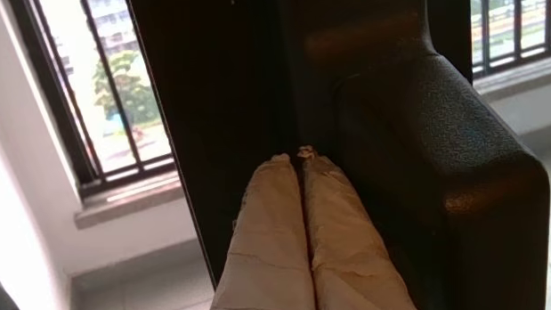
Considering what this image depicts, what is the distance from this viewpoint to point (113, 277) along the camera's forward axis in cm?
195.2

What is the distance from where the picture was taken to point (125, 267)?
195.7 cm

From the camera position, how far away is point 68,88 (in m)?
1.78

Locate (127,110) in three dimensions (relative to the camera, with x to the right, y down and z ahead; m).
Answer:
(-0.487, -0.140, 1.884)

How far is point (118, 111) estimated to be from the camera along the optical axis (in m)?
1.88

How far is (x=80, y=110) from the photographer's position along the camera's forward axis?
1837 millimetres

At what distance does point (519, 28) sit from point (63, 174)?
5.305 ft

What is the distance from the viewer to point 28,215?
1675 millimetres

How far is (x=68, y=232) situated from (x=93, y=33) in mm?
647

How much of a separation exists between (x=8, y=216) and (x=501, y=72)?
1.70m

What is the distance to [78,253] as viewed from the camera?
74.68 inches

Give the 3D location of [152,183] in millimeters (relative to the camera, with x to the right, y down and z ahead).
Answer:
(-420, 102, 1937)

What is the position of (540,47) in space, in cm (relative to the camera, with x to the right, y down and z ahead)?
(92.8, -37.1, 210.5)

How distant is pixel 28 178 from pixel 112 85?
0.39 metres

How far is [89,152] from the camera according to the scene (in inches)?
74.59

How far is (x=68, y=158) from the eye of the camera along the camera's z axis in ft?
6.11
